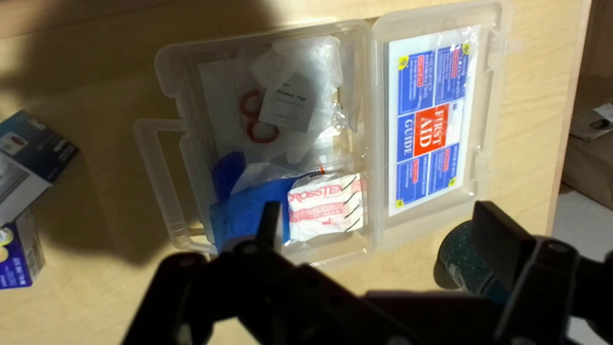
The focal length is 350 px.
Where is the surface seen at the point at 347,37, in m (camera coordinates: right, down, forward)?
(0.035, -0.126, 0.327)

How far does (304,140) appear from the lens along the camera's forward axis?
358 millimetres

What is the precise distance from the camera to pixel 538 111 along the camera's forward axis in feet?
1.486

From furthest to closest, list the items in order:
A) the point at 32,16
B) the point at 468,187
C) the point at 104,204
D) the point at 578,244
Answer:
the point at 578,244, the point at 468,187, the point at 104,204, the point at 32,16

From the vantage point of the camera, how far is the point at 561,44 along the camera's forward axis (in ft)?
1.364

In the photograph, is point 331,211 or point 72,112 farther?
point 331,211

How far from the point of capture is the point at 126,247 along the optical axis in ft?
1.217

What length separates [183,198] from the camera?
0.355m

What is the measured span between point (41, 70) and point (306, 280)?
0.306 m

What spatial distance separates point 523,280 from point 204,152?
0.931ft

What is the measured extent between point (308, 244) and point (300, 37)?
0.735 feet

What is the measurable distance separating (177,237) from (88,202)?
91mm

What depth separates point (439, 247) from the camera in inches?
20.26

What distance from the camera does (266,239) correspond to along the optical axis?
0.125 m

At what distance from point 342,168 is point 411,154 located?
81mm

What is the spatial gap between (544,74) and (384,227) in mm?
269

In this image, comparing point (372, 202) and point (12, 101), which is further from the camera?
point (372, 202)

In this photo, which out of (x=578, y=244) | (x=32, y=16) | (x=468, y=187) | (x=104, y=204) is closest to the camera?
(x=32, y=16)

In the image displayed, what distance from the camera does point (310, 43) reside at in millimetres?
315

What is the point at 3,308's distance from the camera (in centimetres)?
36.1

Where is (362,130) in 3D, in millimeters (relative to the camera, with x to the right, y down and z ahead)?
(55, -45, 369)

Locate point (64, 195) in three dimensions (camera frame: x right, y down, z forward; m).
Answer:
(-0.230, 0.021, 0.331)

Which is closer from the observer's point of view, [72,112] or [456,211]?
[72,112]
